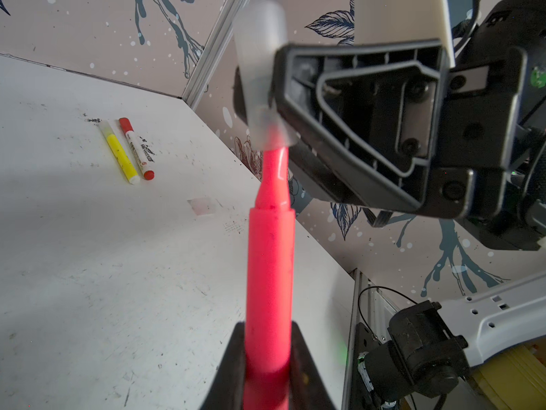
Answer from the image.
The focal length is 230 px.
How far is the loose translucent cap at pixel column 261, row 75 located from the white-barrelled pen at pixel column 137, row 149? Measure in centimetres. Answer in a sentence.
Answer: The distance from the loose translucent cap at pixel column 261, row 75 to the white-barrelled pen at pixel column 137, row 149 is 39.0cm.
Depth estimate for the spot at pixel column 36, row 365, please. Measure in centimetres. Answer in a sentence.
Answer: In this image, the depth of the spot at pixel column 36, row 365 is roughly 16.6cm.
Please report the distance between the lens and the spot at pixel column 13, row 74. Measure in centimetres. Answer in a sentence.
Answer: Measured from the camera, the spot at pixel column 13, row 74 is 33.2cm away.
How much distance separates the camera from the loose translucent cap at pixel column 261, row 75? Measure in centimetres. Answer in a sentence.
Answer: Seen from the camera, the loose translucent cap at pixel column 261, row 75 lies at a depth of 6.5cm.
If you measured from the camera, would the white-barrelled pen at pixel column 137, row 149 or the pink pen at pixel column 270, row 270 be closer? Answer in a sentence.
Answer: Between the white-barrelled pen at pixel column 137, row 149 and the pink pen at pixel column 270, row 270, the one that comes first in depth is the pink pen.
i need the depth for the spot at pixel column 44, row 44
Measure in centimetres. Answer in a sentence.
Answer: In camera coordinates, the spot at pixel column 44, row 44 has a depth of 40.8cm.
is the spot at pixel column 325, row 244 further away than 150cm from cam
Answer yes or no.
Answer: no
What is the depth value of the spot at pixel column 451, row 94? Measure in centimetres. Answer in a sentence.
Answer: Judging by eye, the spot at pixel column 451, row 94 is 10.2cm from the camera.
